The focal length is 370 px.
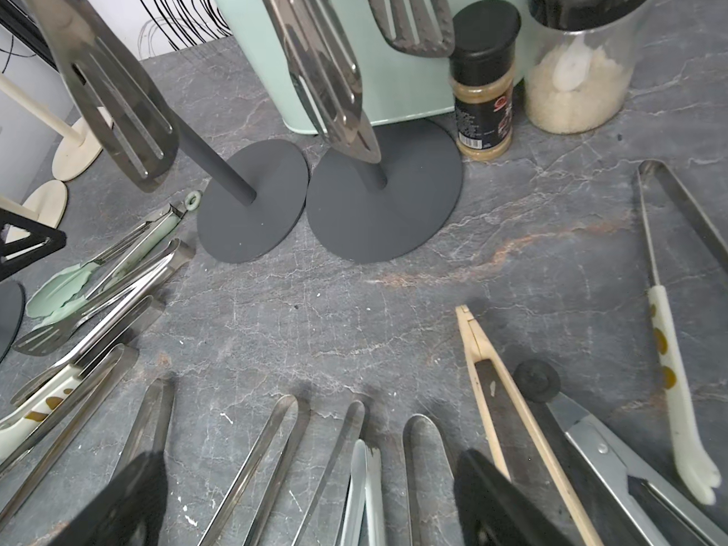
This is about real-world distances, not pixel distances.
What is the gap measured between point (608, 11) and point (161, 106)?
235 millimetres

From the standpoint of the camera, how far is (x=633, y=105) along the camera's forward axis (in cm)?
29.3

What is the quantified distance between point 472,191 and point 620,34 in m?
0.118

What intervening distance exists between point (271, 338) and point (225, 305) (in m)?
0.064

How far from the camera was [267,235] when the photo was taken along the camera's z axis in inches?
14.11

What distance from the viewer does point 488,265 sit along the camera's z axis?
28.3cm

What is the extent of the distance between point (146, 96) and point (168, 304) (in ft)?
0.891

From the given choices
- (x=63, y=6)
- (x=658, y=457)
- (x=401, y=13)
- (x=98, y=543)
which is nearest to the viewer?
(x=98, y=543)

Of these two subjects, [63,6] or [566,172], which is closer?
[63,6]

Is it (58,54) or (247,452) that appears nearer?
(58,54)

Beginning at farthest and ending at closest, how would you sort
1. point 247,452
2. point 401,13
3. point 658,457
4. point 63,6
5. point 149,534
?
point 247,452 > point 658,457 > point 401,13 > point 63,6 > point 149,534

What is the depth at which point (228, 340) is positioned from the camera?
0.331 metres

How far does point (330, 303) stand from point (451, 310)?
3.74 inches

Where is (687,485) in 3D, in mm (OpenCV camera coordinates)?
(149, 93, 206)

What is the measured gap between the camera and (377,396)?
274 mm

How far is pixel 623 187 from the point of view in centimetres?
27.5

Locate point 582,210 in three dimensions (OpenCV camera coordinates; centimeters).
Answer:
(14.5, -4.0, 27.8)

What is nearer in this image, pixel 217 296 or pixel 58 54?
pixel 58 54

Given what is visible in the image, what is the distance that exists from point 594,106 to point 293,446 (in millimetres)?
305

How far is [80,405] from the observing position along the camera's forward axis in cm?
35.6

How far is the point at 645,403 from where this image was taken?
23.2 cm

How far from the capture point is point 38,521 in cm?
32.6

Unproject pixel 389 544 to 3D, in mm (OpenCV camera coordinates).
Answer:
(13, 154, 239)
